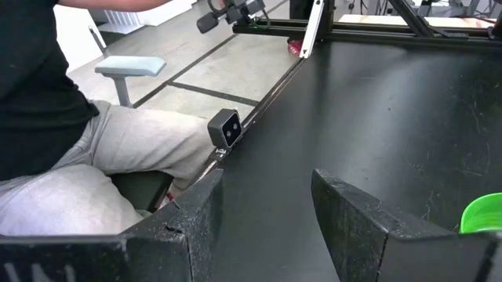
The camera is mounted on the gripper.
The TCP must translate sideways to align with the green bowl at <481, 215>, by 21 centimeters to the right.
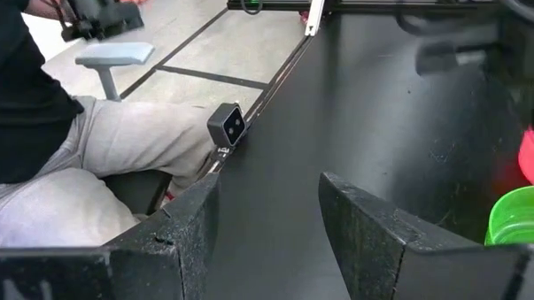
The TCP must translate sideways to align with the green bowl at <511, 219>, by 22 centimeters to the right.
